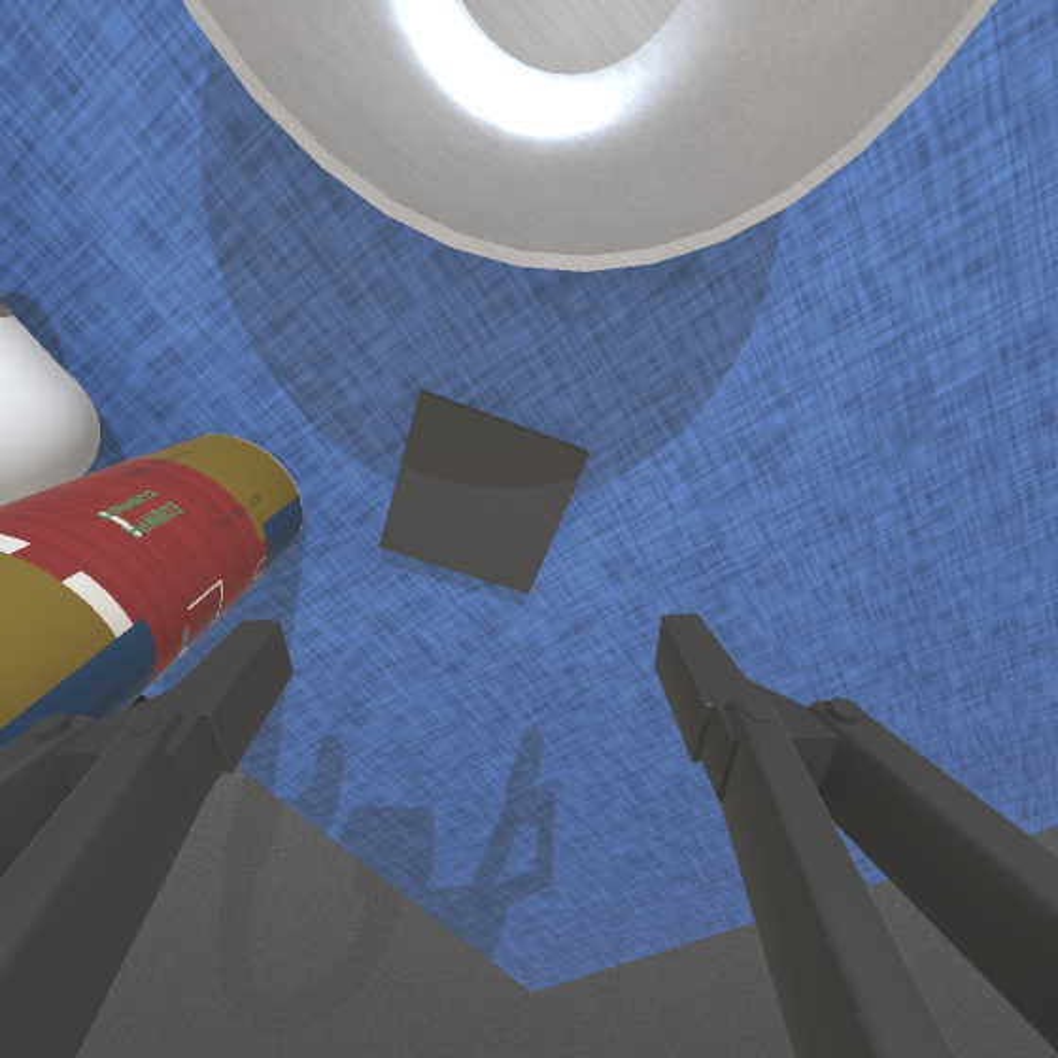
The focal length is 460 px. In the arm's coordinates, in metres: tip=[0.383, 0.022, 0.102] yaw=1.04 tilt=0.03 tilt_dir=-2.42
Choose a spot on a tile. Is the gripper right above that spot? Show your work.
Tile: pixel (478, 494)
Where the gripper would land: (495, 517)
Offset right in the picture ~ -0.006 m
Offset up in the picture ~ 0.009 m
Picture right, in the arm's axes = (cos(yaw), sin(yaw)) = (cos(1.04), sin(1.04)) = (0.506, 0.862)
Picture up, in the arm's axes = (-sin(yaw), cos(yaw)) = (-0.862, 0.506)
Move = offset right * picture right + offset up * picture up = -0.006 * (0.506, 0.862) + 0.009 * (-0.862, 0.506) = (-0.011, -0.001) m
New position = tip + move = (0.383, 0.022) + (-0.011, -0.001) = (0.372, 0.021) m
Distance to move = sqrt((-0.011)**2 + (-0.001)**2) = 0.011 m
Lined up (within 0.02 m)? 0.011 < 0.02, so yes
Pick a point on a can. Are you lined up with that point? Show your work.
Can: pixel (131, 571)
Where the gripper would land: (495, 517)
Offset right in the picture ~ -0.077 m
Offset up in the picture ~ 0.017 m, ignoring height (the point only appears below the landing spot because of the viewpoint)
Picture right, in the arm's axes = (cos(yaw), sin(yaw)) = (cos(1.04), sin(1.04)) = (0.506, 0.862)
Picture up, in the arm's axes = (-sin(yaw), cos(yaw)) = (-0.862, 0.506)
Move = offset right * picture right + offset up * picture up = -0.077 * (0.506, 0.862) + 0.017 * (-0.862, 0.506) = (-0.054, -0.058) m
New position = tip + move = (0.383, 0.022) + (-0.054, -0.058) = (0.329, -0.036) m
Distance to move = sqrt((-0.054)**2 + (-0.058)**2) = 0.079 m
Lined up (within 0.02 m)? 0.079 >= 0.02, so no
